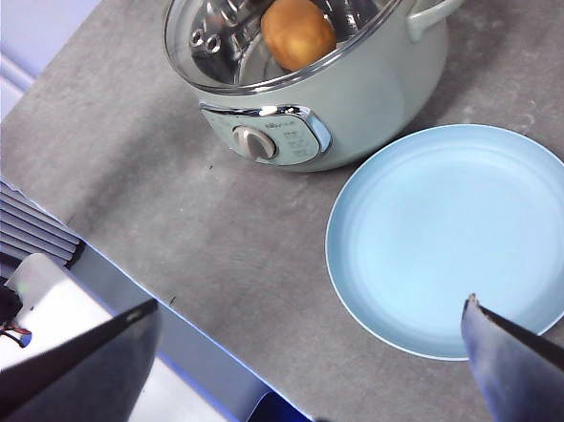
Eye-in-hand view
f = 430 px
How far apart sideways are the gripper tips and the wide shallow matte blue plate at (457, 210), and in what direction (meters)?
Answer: The lateral shift required before the jaws line up with the wide shallow matte blue plate is 0.123 metres to the right.
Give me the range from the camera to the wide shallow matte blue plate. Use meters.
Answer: The distance between the camera and the wide shallow matte blue plate comes out to 0.366 metres.
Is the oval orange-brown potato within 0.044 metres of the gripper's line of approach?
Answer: No
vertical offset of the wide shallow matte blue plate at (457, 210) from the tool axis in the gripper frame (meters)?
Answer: The TCP, moving up or down in the tool frame to center on the wide shallow matte blue plate at (457, 210), needs to go 0.046 metres down.
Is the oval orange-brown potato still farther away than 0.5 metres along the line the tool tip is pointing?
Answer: No
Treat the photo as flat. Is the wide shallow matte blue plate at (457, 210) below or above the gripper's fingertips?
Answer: In the photo, the wide shallow matte blue plate at (457, 210) is above the gripper's fingertips.
